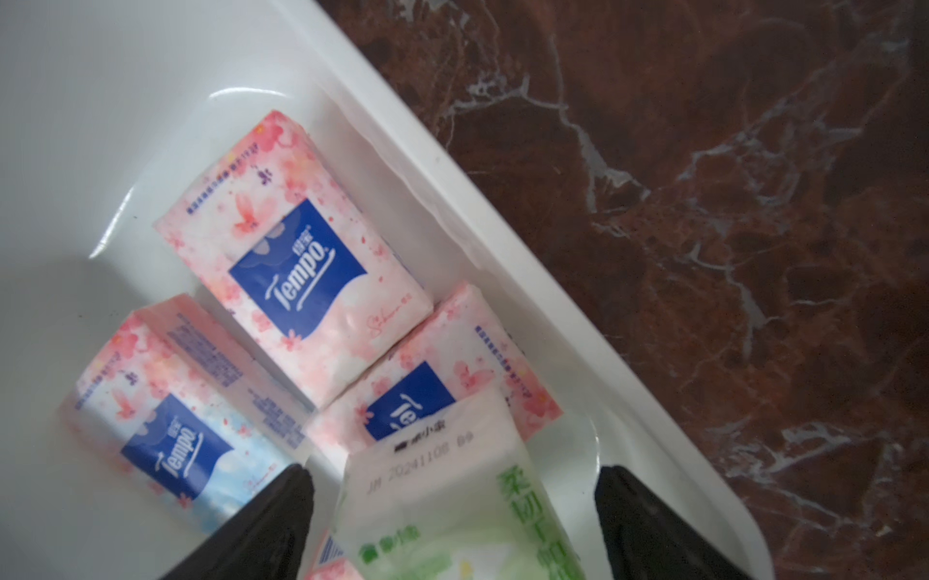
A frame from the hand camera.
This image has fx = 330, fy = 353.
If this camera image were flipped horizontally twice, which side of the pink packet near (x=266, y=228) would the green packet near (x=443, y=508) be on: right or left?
right

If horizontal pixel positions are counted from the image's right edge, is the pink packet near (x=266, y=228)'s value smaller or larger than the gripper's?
larger

